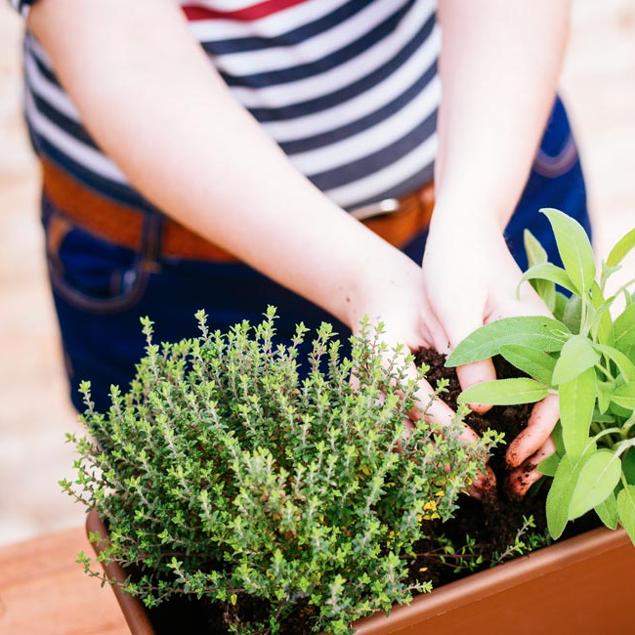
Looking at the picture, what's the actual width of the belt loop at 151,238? 1.4 centimetres
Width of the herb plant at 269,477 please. 19.6 centimetres
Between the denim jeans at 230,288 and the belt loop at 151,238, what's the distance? 7.0 centimetres
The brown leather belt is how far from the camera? 102.1 centimetres
